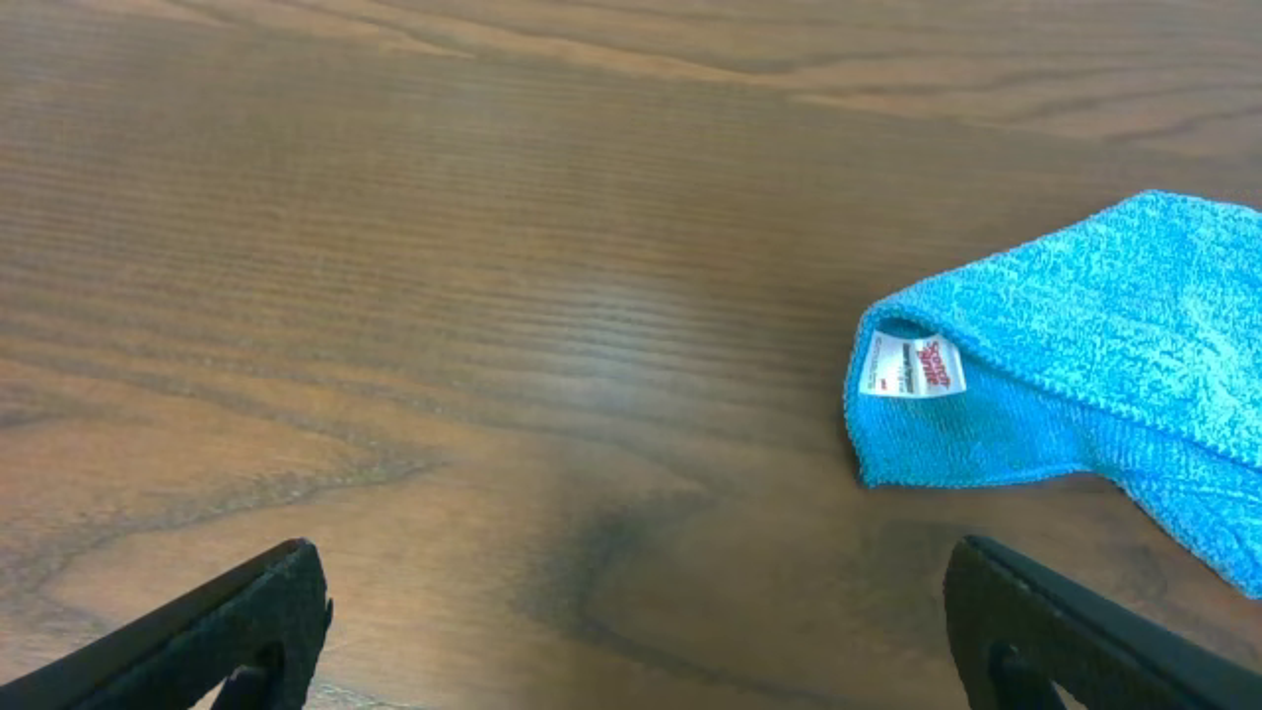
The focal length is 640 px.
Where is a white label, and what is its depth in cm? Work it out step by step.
Position in the image: (913, 367)
Edges: (863, 363), (962, 369)
Size in pixels = sqrt((962 - 863)**2 + (369 - 363)**2) = 99 px
True size ~ 2.9 cm
Depth = focal length * true size / size in pixels = 640 * 2.9 / 99 = 18.7 cm
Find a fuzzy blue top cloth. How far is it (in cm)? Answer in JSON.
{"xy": [1101, 322], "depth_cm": 19.8}
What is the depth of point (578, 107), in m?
0.264
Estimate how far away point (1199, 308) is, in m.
0.205
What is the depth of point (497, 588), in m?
0.174
